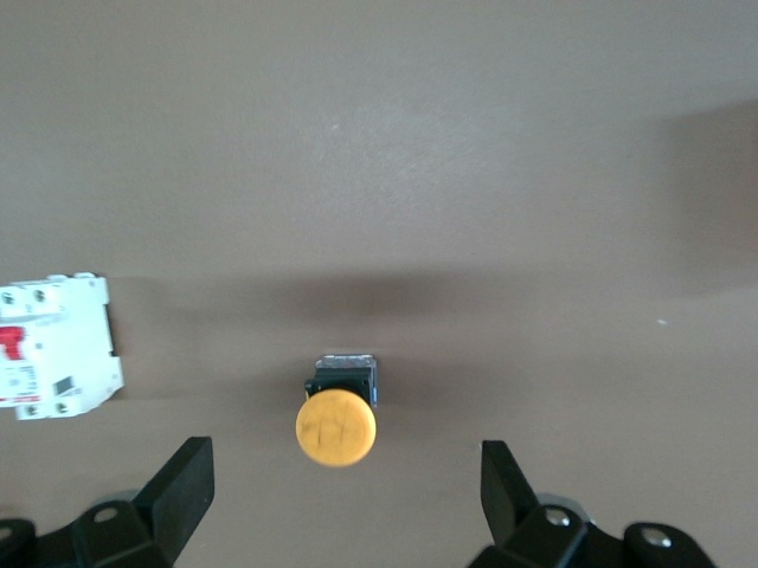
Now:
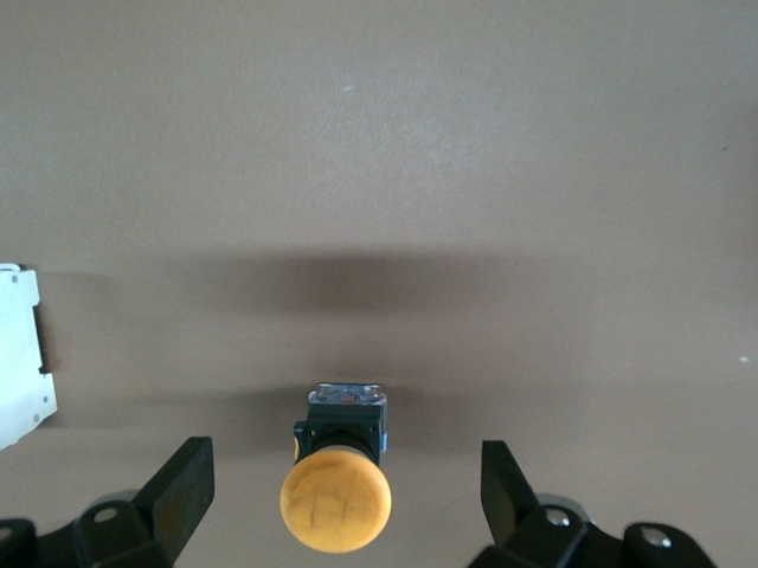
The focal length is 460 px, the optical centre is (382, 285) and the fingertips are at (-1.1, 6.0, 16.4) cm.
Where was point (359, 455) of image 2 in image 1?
[351, 393]
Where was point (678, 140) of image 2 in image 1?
[593, 151]
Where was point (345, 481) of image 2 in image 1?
[341, 410]
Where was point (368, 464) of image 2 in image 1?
[358, 399]
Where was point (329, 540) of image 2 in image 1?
[332, 455]
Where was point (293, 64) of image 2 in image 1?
[292, 111]
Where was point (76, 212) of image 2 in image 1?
[134, 231]
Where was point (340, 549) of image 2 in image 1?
[340, 462]
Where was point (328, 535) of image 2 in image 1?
[331, 451]
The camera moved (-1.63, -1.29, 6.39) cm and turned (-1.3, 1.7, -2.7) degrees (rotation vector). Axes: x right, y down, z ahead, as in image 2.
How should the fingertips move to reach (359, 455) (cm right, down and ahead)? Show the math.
In image 1: (351, 393)
Lens distortion: small
Corrected for the turn = (351, 393) rotated by (1.3, -1.7, 2.7) degrees = (333, 380)
Disparity in y = 380 - 455 = -75 px
Pixels from centre = 380 - 285 = 95 px
Depth = (focal length × move down - pixels from centre × move ahead) / disparity = (460 × (-1.29) - 95 × 6.39) / (-75) = (-593.4 - 607.05) / (-75) = -1200.45 / (-75) = 16.0 cm
Right of the camera = (x - centre x) × depth / focal length = (359 - 382) × 16.0 / 460 = -0.8 cm
Down from the camera = (y - centre y) × depth / focal length = (455 - 285) × 16.0 / 460 = 5.9 cm
Offset = (right, down, depth) - fingertips = (-0.8, 5.9, 16.0) - (-1.1, 6.0, 16.4) = (0.3, -0.1, -0.4) cm
Between the fingers? yes
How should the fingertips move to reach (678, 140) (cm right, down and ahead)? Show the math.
In image 1: (593, 151)
Lens distortion: small
Corrected for the turn = (593, 151) rotated by (1.3, -1.7, 2.7) degrees = (584, 151)
Disparity in x = 584 - 678 = -94 px
Pixels from centre = 584 - 382 = 202 px
Depth = (focal length × move right - pixels from centre × move ahead) / disparity = (460 × (-1.63) - 202 × 6.39) / (-94) = (-749.8 - 1290.78) / (-94) = -2040.58 / (-94) = 21.7 cm
Right of the camera ≈ 14.2 cm
Down from the camera ≈ -7.0 cm
Offset = (right, down, depth) - fingertips = (14.2, -7.0, 21.7) - (-1.1, 6.0, 16.4) = (15.3, -13.0, 5.3) cm
Between the fingers? no
